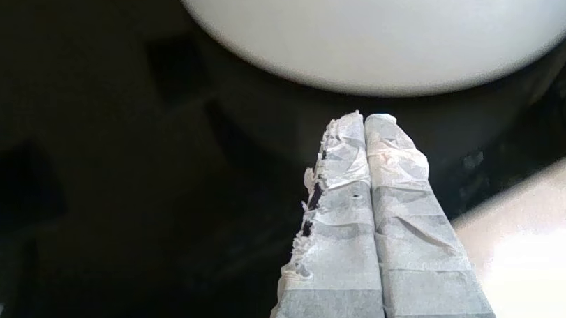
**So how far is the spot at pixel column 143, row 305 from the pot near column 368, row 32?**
About 7.1 inches.

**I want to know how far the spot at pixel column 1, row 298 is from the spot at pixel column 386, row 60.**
Close to 9.3 inches.

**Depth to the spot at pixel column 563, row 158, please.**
It's about 10.0 inches away.

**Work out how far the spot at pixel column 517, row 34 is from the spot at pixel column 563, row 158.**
Roughly 3.1 inches.

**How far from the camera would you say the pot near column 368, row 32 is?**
9.1 inches from the camera.

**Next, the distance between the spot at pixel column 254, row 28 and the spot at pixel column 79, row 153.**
Estimated: 5.1 inches.

